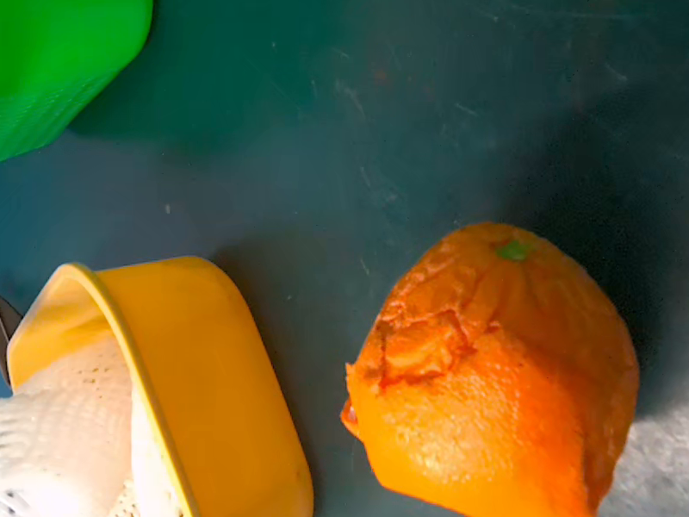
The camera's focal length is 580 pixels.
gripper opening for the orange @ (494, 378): 0.058 m
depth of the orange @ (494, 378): 0.113 m
